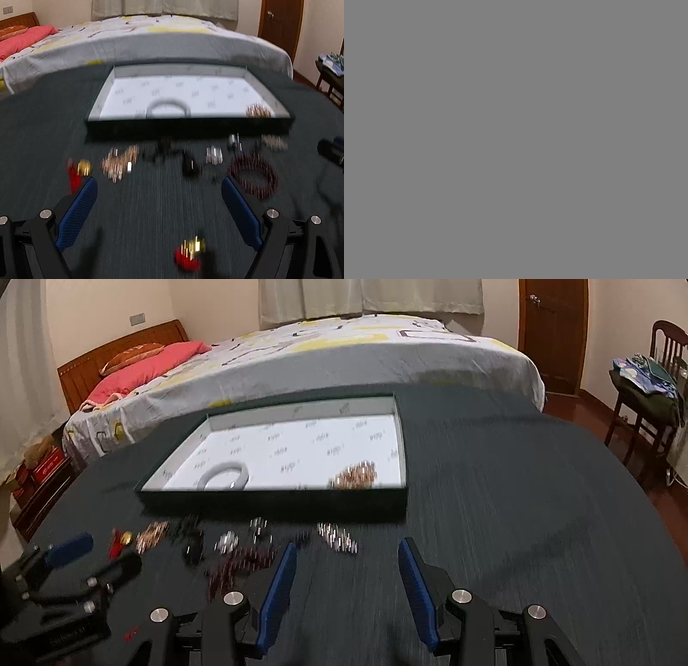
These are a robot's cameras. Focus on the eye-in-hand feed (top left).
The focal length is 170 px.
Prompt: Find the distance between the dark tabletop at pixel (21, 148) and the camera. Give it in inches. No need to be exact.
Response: 8 inches

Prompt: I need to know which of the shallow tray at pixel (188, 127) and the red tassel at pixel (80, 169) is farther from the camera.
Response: the shallow tray

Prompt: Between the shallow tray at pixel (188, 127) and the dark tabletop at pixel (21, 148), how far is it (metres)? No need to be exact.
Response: 0.27 metres

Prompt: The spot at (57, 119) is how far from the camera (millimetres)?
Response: 255 millimetres

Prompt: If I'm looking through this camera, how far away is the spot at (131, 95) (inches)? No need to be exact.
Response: 12 inches

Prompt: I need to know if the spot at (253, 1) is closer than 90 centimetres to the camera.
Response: no

